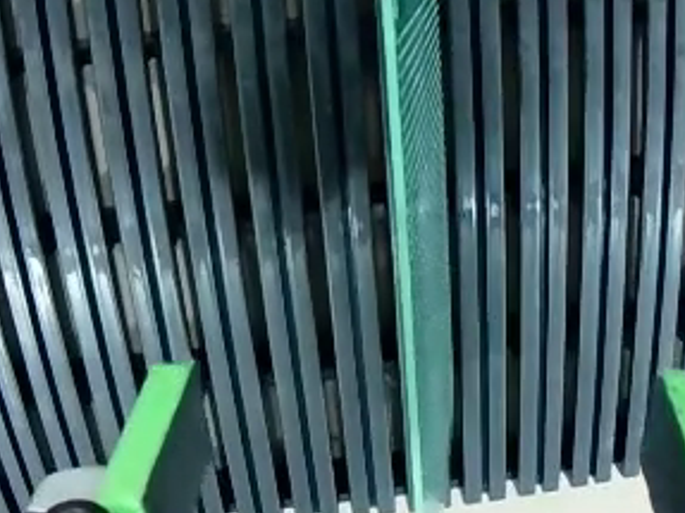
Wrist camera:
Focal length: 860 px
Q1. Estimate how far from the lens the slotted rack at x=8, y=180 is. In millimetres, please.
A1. Approx. 189 mm

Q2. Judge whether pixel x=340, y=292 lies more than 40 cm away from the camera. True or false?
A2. False

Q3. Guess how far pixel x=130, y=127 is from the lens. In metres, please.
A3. Approx. 0.190 m

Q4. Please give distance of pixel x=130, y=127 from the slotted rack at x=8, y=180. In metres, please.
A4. Approx. 0.032 m

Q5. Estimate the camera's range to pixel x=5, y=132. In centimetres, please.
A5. Approx. 18.5 cm

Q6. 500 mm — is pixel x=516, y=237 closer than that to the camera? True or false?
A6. True

